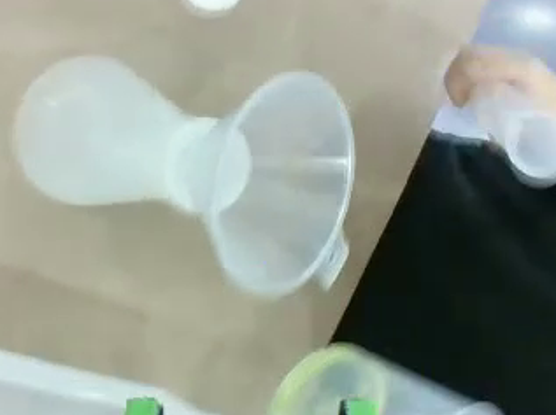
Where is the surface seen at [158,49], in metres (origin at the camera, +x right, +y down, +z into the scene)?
(-0.086, -0.118, 0.458)

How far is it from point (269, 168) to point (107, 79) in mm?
171

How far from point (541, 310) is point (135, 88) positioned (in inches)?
15.29

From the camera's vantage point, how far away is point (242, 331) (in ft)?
1.890

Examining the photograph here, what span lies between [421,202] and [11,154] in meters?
0.421

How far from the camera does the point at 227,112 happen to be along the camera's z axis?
0.510 m

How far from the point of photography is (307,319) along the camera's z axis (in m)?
0.629

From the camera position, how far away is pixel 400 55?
0.626 metres

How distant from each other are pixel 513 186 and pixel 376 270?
0.169m

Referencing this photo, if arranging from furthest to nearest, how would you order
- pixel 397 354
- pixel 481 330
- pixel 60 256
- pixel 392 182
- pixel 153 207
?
pixel 392 182 > pixel 397 354 > pixel 481 330 > pixel 153 207 > pixel 60 256

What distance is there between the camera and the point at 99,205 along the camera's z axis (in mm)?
452

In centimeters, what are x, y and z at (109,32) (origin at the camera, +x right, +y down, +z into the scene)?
(-11.7, -12.6, 43.0)

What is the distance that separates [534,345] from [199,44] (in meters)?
0.378

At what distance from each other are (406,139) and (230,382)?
0.307 meters

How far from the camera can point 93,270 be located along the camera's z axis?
0.464 m

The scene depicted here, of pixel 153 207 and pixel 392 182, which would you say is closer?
pixel 153 207

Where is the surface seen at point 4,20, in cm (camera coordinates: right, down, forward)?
(-17.5, -12.7, 37.9)

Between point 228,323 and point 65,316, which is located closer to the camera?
point 65,316

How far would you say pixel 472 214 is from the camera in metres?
0.619

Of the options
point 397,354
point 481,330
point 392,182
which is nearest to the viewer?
point 481,330

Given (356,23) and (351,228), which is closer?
(356,23)

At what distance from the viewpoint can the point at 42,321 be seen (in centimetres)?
44.4

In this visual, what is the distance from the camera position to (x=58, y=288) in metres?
0.448
